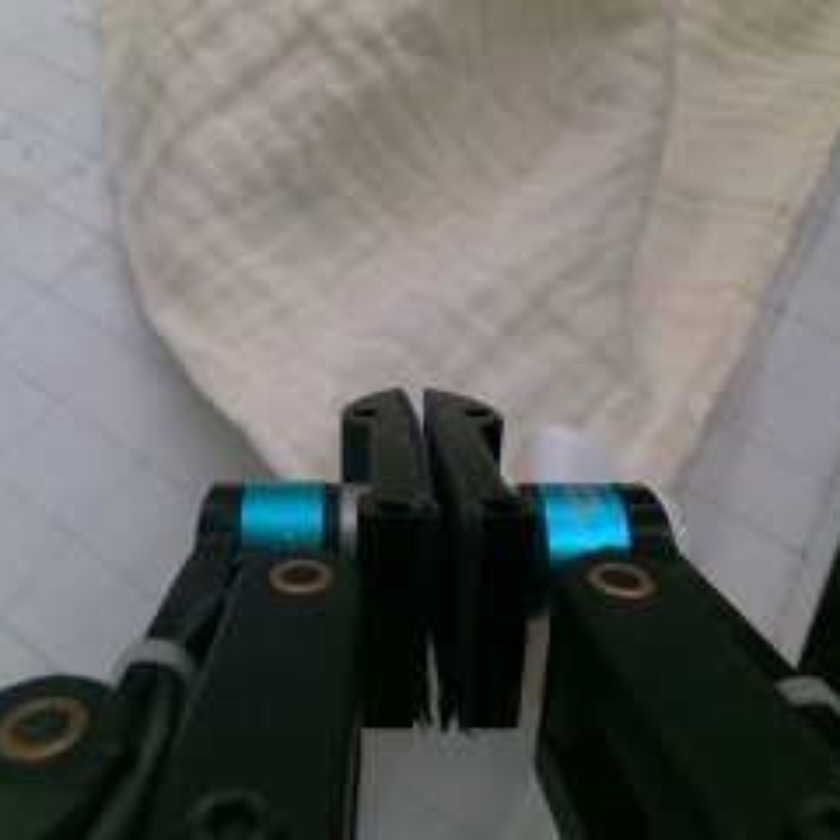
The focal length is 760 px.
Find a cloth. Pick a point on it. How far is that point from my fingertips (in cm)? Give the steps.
Where the fingertips would meet: pixel (404, 470), depth: about 11.4 cm
Cloth: pixel (467, 194), depth: about 17.6 cm
Forward = object depth - fingertip depth = 17.6 - 11.4 = 6.2 cm
Right of the fingertips: about 2.0 cm
Down from the fingertips: about -6.0 cm
Total distance = sqrt(forward^2 + right^2 + down^2) = sqrt(6.2^2 + 2.0^2 + (-6.0)^2) = 8.9 cm
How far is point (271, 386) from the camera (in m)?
0.151
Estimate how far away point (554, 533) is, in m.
0.080
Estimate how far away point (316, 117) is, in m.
0.165
